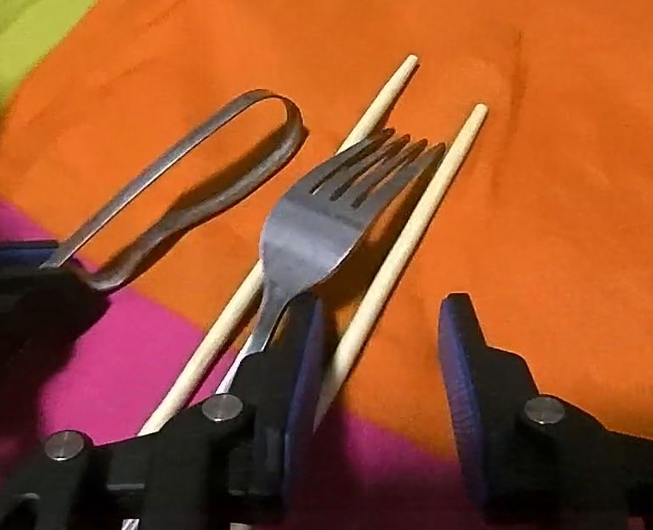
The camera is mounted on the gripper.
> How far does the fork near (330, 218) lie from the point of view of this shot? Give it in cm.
Roughly 12.4 cm.
